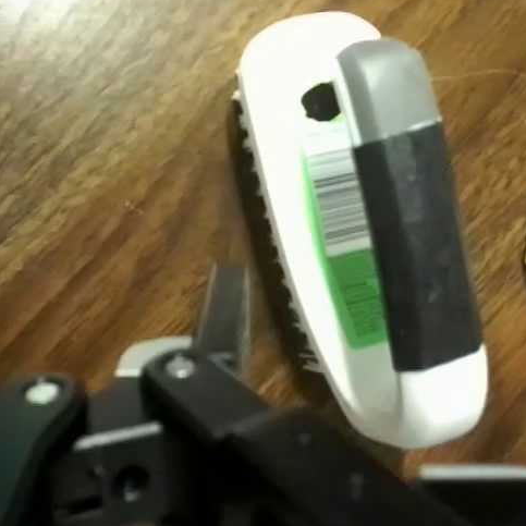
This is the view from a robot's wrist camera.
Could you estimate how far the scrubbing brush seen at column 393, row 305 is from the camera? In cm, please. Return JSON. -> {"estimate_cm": 16.5}
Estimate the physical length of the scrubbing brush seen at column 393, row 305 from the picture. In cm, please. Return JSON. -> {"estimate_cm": 10.7}
